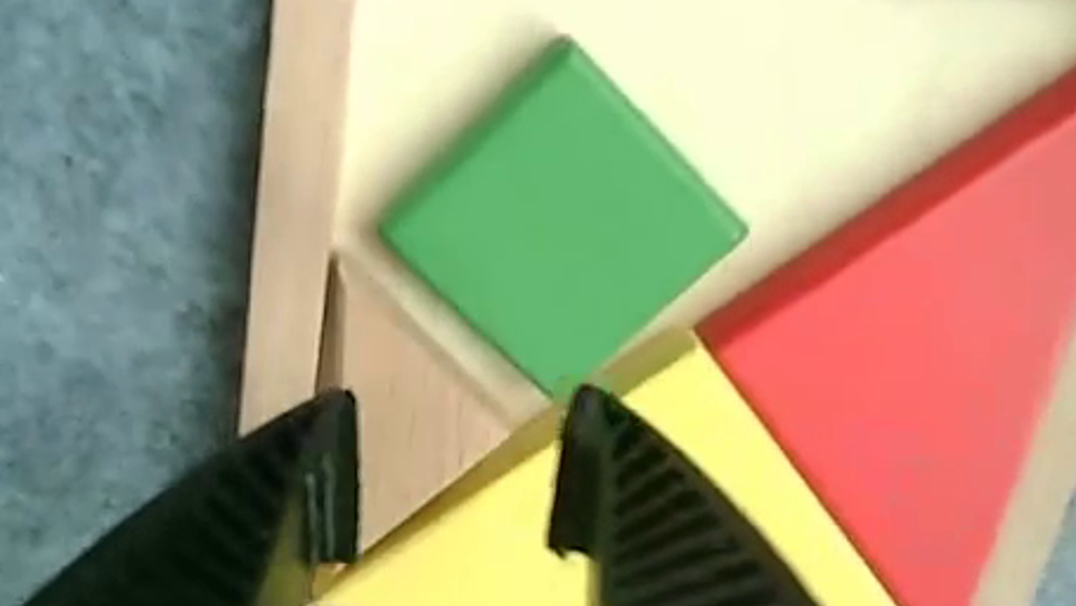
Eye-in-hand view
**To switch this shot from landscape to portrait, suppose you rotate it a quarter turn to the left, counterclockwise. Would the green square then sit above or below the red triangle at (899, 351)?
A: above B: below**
B

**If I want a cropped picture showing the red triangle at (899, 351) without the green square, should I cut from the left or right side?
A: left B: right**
A

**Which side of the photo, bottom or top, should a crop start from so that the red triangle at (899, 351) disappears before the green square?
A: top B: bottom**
B

